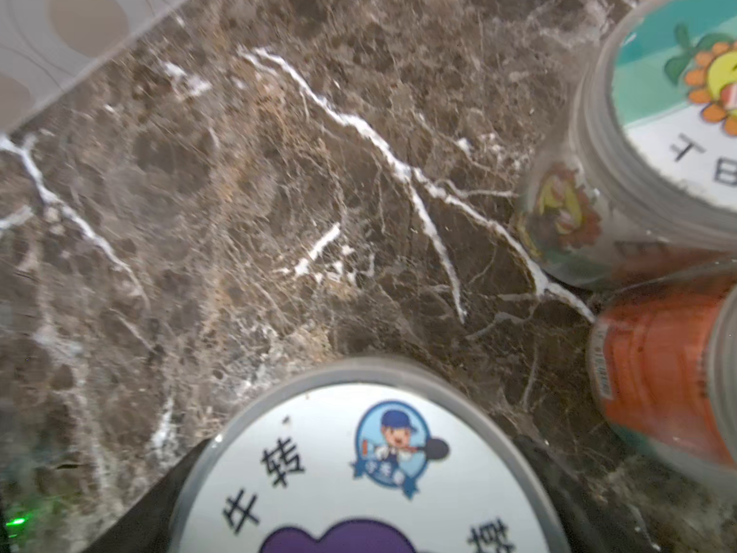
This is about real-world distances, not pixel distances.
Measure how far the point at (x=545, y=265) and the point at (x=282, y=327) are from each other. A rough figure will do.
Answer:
6 in.
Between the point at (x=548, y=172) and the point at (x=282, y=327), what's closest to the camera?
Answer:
The point at (x=548, y=172).
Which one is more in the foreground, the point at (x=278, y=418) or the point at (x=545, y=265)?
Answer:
The point at (x=278, y=418).
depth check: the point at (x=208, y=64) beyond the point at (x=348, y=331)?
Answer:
Yep.
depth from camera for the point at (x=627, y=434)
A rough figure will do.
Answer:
6 in.
